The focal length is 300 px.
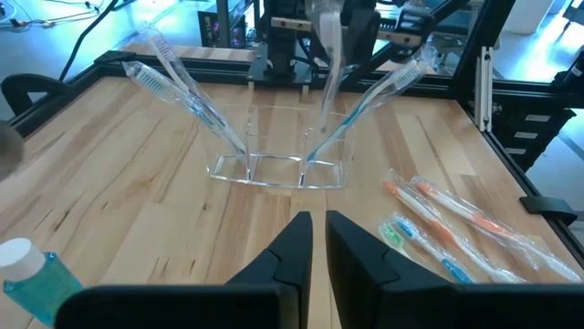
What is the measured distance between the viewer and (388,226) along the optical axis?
0.34 meters

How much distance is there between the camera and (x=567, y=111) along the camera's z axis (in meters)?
0.58

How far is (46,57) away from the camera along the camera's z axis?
260.2cm

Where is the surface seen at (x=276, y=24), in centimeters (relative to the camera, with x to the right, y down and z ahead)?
(-3.0, -24.2, 49.8)

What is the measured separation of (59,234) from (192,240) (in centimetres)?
14.4

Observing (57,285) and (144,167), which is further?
(144,167)

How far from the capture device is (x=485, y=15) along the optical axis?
0.49 m

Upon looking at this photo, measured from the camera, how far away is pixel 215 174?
39.6cm

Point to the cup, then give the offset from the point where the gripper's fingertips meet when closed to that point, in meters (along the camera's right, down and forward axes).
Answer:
(278, 169), offset (-0.031, -0.016, 0.299)

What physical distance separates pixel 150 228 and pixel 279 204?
0.488ft

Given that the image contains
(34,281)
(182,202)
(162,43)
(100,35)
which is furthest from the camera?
(100,35)

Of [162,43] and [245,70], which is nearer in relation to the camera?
[162,43]

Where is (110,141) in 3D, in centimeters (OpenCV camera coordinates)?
(-27.4, -3.9, 43.9)

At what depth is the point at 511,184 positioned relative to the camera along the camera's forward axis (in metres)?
0.41

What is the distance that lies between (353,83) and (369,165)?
22.7 cm

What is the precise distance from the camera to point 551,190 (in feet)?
5.21

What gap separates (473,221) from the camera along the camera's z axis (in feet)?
1.15

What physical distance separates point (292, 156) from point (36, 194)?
32.5 cm
